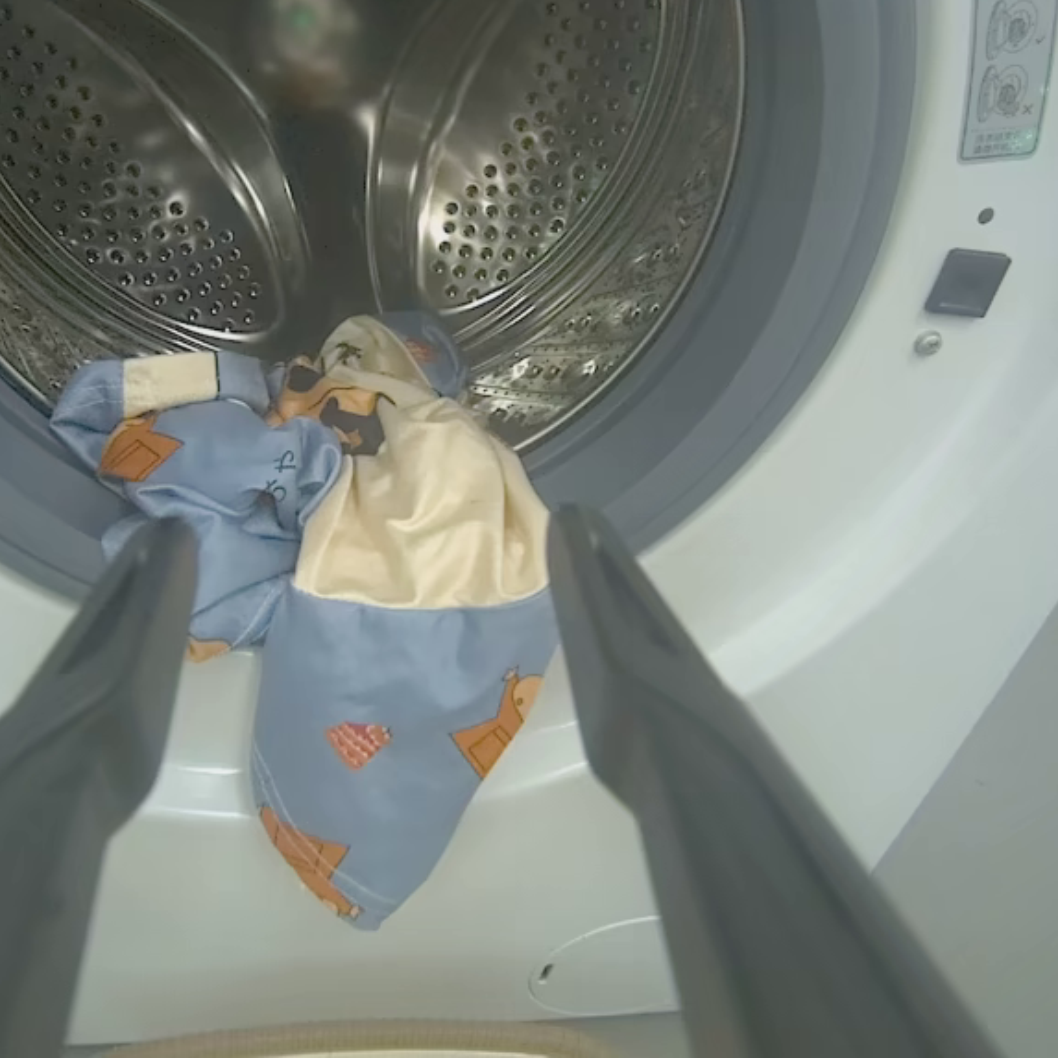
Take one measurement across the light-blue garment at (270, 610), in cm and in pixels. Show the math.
Actual span ≈ 20.8 cm
Edges: (61, 439), (479, 782)
Apparent span = √((479 - 61)² + (782 - 439)²) = 541 px
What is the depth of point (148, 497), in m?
0.31
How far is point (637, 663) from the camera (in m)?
0.08
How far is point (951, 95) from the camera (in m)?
0.25
